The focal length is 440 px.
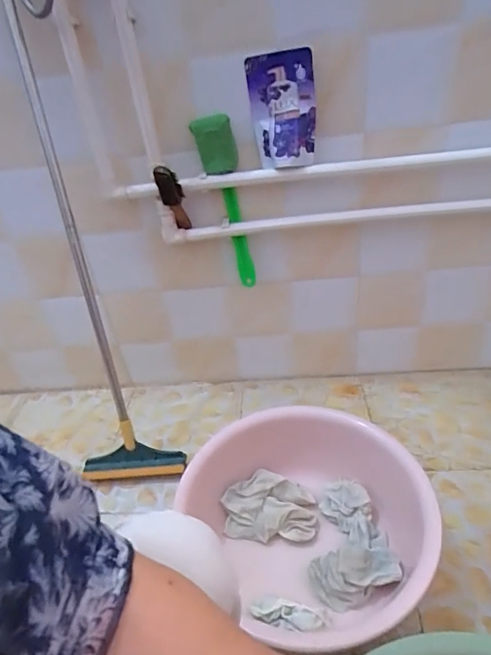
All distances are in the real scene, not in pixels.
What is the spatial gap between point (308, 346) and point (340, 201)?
0.371 meters

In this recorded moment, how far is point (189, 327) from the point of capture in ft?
3.411

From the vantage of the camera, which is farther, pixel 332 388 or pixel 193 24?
pixel 332 388

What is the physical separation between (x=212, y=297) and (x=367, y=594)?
0.624 meters

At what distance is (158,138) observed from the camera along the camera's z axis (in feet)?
2.562

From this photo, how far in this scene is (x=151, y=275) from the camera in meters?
0.942

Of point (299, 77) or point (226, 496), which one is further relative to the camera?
point (226, 496)

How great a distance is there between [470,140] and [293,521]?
747 mm

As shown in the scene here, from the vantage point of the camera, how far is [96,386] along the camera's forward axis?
1.147 metres

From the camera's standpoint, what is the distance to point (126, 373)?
112.8cm

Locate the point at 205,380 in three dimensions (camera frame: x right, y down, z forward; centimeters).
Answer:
(-10.3, 13.8, 114.1)

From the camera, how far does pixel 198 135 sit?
76.7 cm

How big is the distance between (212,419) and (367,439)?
1.301 ft

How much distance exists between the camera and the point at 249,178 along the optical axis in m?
0.814

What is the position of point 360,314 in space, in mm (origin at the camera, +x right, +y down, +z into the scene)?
(265, -30, 1008)

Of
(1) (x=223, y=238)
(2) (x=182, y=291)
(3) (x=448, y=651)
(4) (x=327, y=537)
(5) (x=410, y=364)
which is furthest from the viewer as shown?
(5) (x=410, y=364)

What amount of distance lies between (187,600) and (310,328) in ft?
2.588

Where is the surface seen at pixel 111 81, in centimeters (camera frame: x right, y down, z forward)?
(-22.5, -41.3, 73.4)

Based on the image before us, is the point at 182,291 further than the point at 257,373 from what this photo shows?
No

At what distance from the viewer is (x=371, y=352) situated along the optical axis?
1.069 meters

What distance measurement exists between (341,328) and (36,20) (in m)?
0.807

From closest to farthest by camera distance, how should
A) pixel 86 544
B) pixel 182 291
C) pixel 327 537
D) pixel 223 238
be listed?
pixel 86 544 → pixel 327 537 → pixel 223 238 → pixel 182 291

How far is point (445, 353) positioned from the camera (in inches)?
41.19
